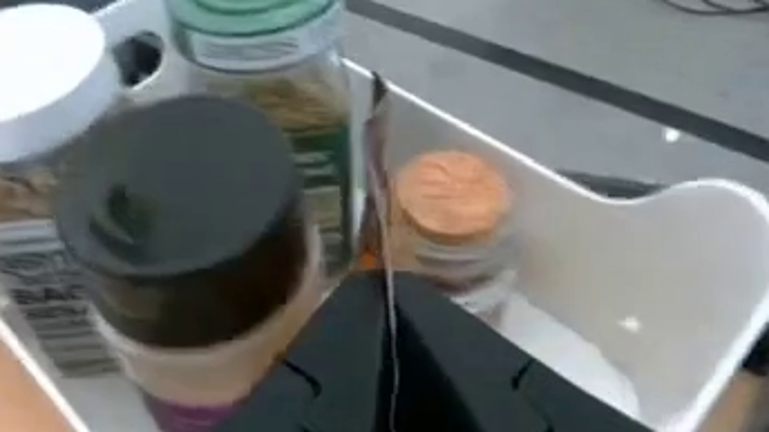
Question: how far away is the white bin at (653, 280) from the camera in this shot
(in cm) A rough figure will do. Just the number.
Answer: 18

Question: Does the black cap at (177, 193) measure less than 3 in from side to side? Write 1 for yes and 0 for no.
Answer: 1

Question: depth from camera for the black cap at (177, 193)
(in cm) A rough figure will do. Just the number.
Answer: 12

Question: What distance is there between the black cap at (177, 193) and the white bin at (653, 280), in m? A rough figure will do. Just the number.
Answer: 0.13

